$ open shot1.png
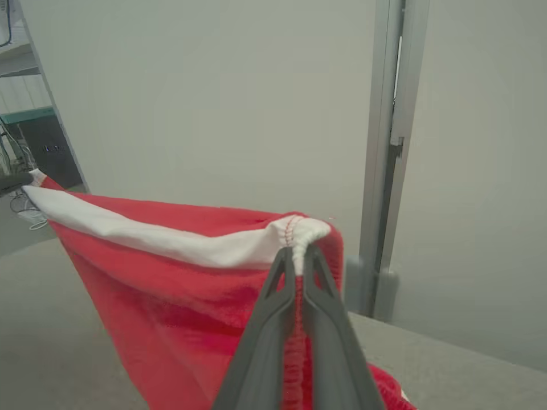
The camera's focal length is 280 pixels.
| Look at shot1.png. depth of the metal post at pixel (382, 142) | 498 mm |
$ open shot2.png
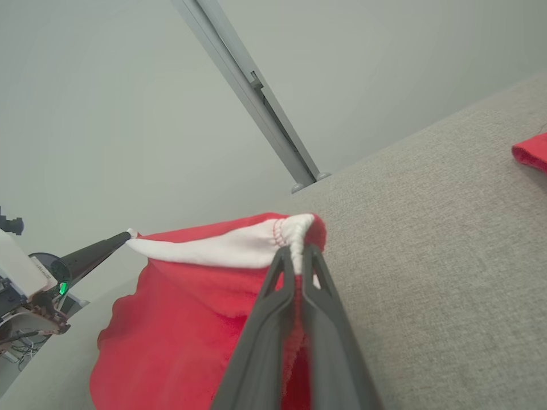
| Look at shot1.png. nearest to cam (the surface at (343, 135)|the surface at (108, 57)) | the surface at (343, 135) |
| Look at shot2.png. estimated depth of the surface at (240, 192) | 766 mm |
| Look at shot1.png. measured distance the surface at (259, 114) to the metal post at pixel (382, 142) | 259 mm |
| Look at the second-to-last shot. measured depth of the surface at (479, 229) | 445 mm |
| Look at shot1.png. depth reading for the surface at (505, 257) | 435 mm |
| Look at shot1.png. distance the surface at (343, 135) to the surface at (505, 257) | 348 mm |
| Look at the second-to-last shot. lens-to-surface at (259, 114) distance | 606 mm |
